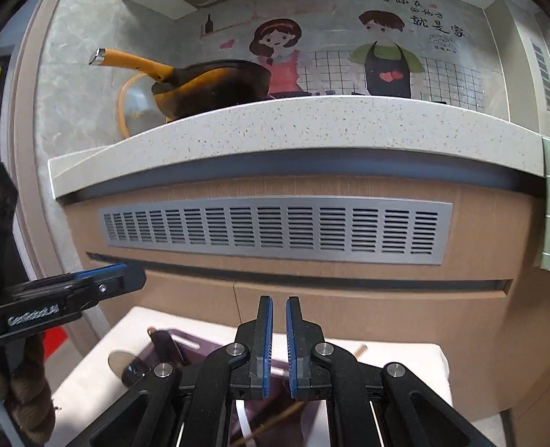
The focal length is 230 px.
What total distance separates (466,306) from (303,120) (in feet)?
1.081

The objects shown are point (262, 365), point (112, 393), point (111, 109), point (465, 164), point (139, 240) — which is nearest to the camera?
point (262, 365)

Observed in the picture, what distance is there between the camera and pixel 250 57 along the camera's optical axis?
28.12 inches

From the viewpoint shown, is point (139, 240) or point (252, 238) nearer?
point (252, 238)

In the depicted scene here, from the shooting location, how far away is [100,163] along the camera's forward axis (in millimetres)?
305

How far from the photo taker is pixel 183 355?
0.698ft

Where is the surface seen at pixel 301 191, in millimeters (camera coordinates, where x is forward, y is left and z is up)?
(263, -30, 36)

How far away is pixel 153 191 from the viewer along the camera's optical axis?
323mm

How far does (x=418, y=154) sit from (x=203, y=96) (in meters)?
0.434

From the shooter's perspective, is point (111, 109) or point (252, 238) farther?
point (111, 109)

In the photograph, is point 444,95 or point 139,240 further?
point 444,95

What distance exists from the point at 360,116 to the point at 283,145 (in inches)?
3.23

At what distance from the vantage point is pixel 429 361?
0.239 m

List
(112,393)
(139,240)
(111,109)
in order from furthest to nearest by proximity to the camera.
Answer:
(111,109) → (139,240) → (112,393)

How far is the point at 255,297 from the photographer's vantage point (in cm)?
33.5

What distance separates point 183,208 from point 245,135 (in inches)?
5.76

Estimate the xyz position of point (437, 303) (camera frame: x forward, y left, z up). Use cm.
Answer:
(25.3, -22.7, -10.7)

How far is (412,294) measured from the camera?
0.876 ft

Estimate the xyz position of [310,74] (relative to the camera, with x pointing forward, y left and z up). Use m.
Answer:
(0.689, -0.118, 0.522)

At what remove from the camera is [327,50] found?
64.0cm

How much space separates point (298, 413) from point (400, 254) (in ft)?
0.680

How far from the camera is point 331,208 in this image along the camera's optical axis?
258 millimetres

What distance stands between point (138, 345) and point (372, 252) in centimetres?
40.8
